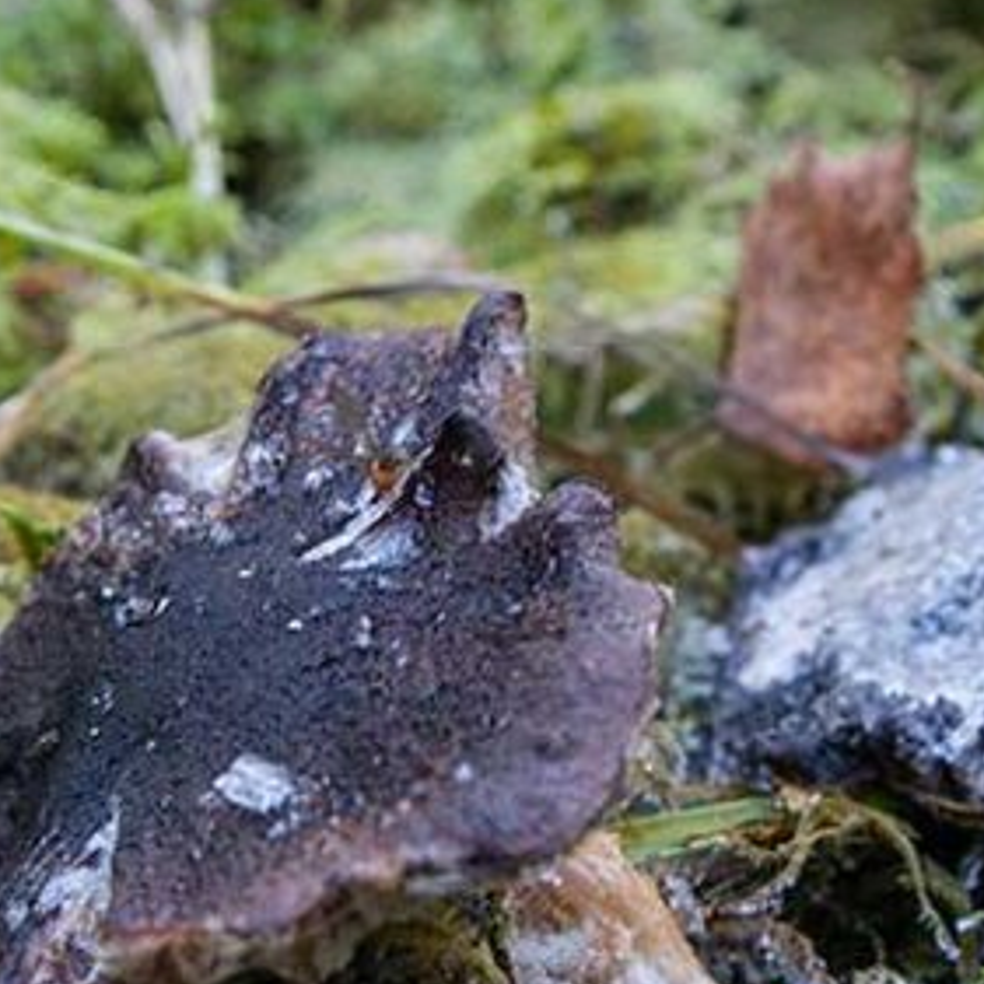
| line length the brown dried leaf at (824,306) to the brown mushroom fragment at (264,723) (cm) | 11 |
